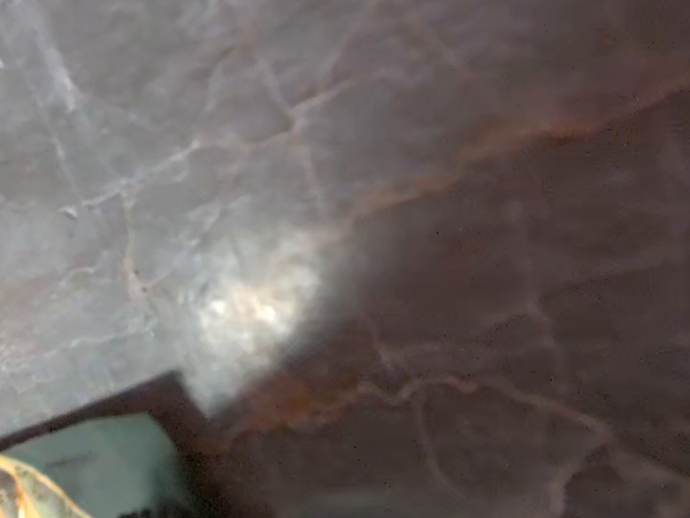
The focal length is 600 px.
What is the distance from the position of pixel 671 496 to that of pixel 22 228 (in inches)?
3.40

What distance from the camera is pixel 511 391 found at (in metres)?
0.08

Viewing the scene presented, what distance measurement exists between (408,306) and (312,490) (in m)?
0.03

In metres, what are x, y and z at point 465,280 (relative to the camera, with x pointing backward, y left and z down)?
(-0.072, -0.012, 0.002)

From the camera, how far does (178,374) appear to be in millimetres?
88

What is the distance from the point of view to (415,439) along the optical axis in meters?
0.08

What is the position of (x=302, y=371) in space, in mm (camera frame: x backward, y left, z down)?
(-83, 6, 14)

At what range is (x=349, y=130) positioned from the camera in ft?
0.23

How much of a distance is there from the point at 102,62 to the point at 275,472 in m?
0.06

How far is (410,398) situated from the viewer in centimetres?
8.0

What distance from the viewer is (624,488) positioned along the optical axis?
0.08 metres

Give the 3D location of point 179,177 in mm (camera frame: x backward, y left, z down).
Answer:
(-76, 22, -10)

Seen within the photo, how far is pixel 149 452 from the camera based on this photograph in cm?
9.4

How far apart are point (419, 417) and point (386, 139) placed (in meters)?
0.03

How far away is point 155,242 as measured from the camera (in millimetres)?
81

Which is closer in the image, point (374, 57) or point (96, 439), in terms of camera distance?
point (374, 57)

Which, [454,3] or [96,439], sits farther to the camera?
[96,439]

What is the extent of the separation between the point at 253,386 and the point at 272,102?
3.8cm

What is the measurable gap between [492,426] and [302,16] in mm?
48

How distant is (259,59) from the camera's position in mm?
68
